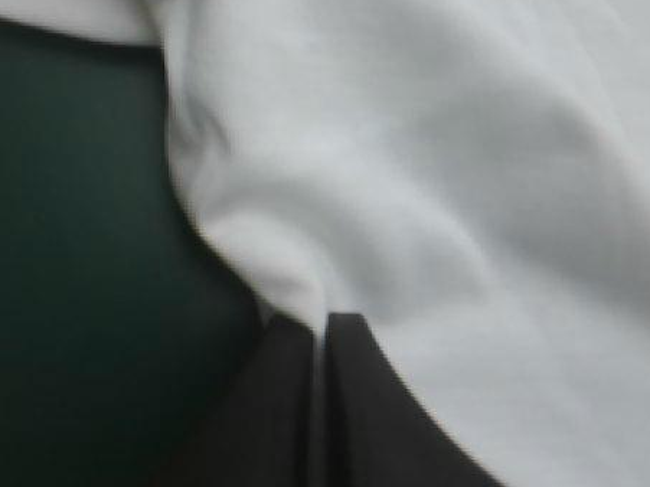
How far away does the spot at pixel (245, 110) sit from the point where this was shot? Round it.
=> 13 cm
For this image, determine the depth of the spot at pixel (203, 136). Round it.
=> 13 cm
Is the gap between the camera and the spot at pixel (343, 264) smaller than 8.1 cm? Answer yes or no.
=> No
Estimate the distance from the camera to the spot at pixel (434, 139). Round it.
=> 14 cm
whats closer to the camera the spot at pixel (444, 471) or the spot at pixel (108, 203)
=> The spot at pixel (444, 471)
What's the camera depth reading for the spot at pixel (356, 456)? Round it.
=> 8 cm
Next, the distance between the spot at pixel (245, 110) and the spot at pixel (444, 471). Round it.
=> 8 cm
